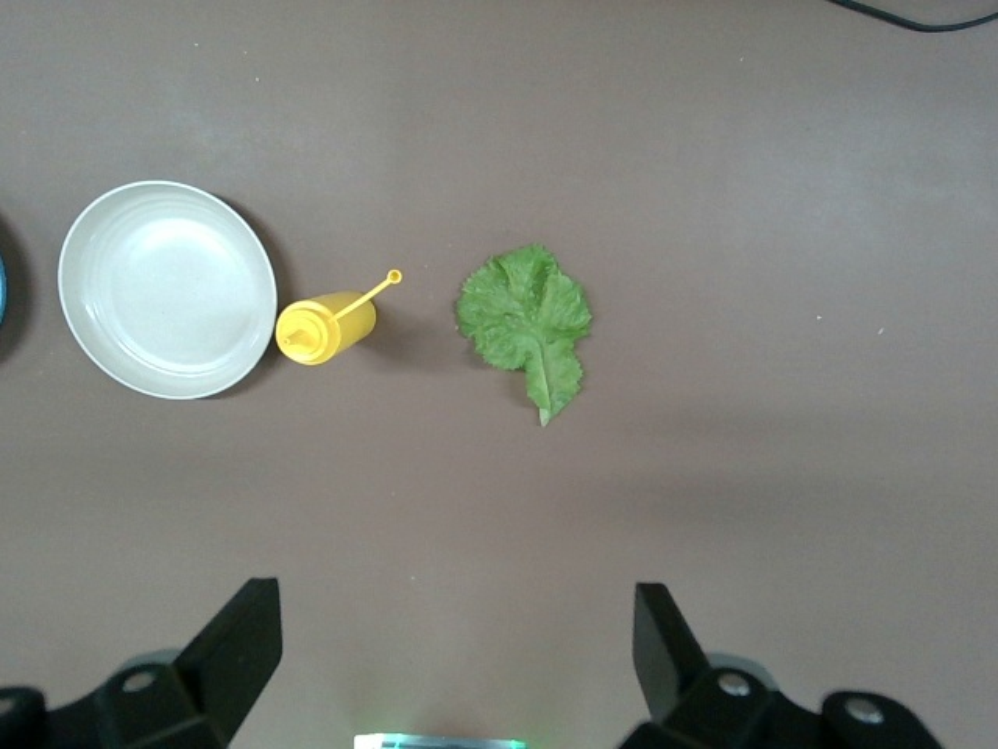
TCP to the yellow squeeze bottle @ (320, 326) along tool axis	27.6 cm
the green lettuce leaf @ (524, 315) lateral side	right
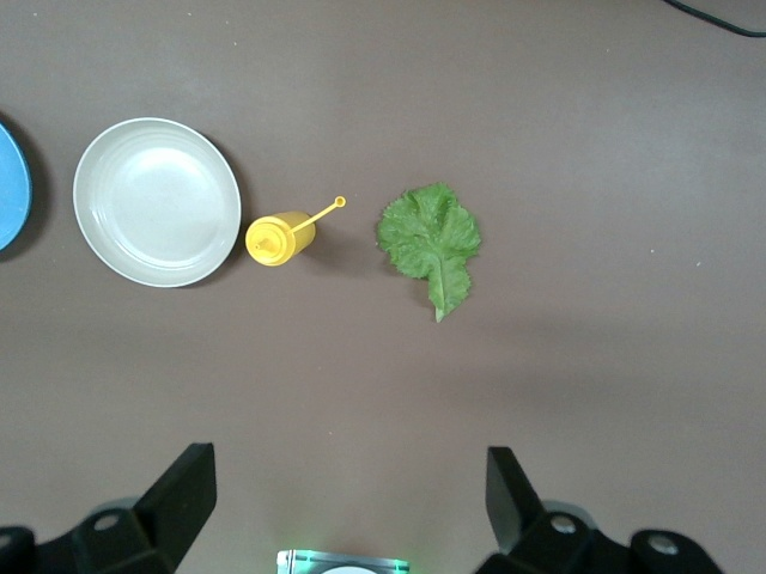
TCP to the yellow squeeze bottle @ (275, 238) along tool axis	27.6 cm
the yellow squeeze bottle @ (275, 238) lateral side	left
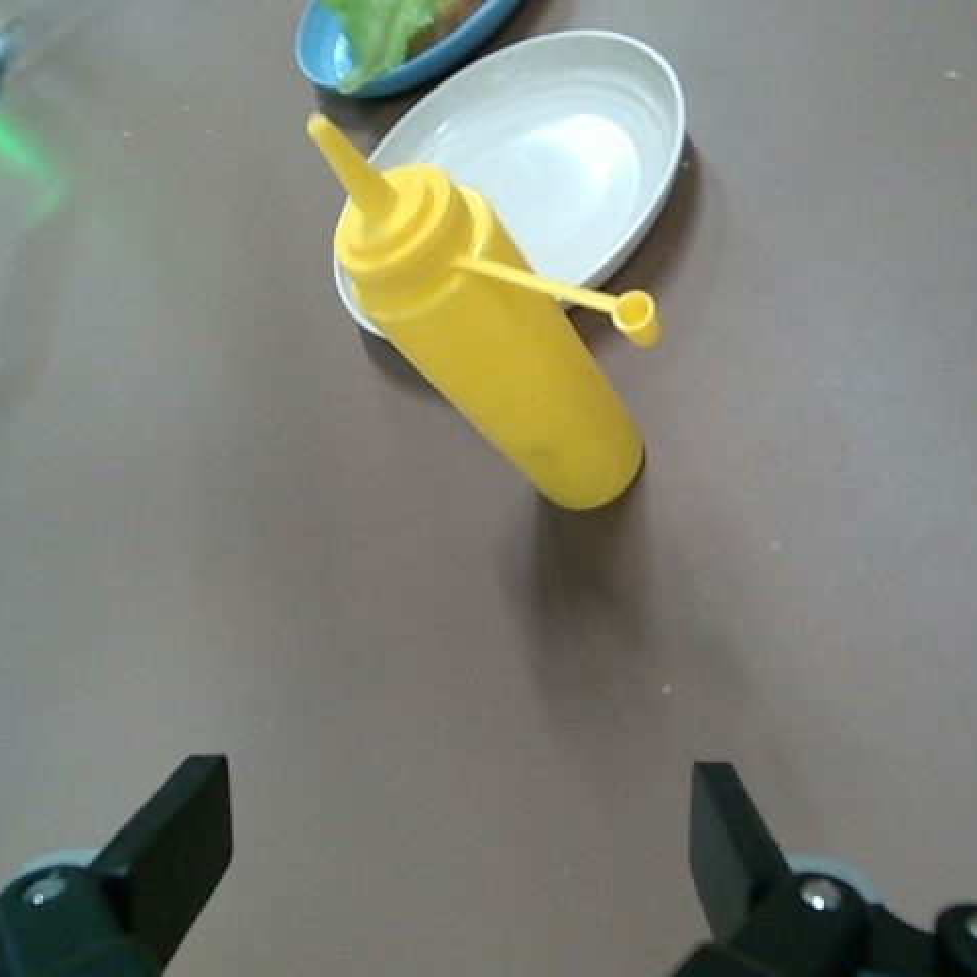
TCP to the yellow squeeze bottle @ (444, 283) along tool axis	5.9 cm
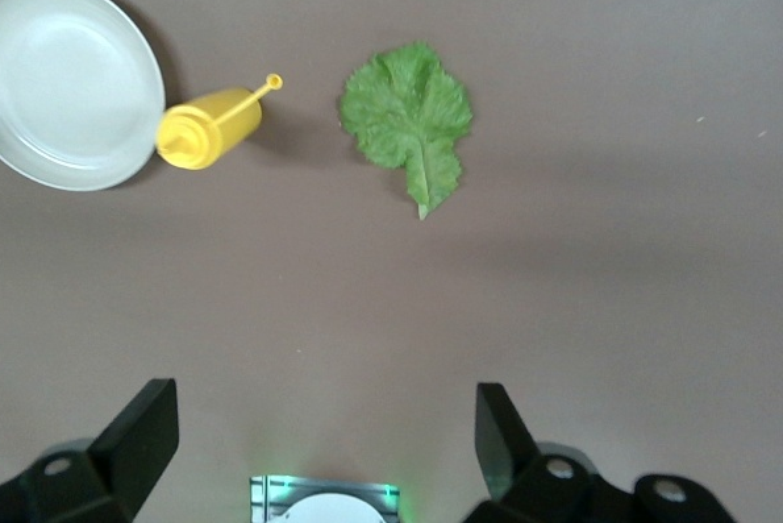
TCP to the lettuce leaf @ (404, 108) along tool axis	33.4 cm
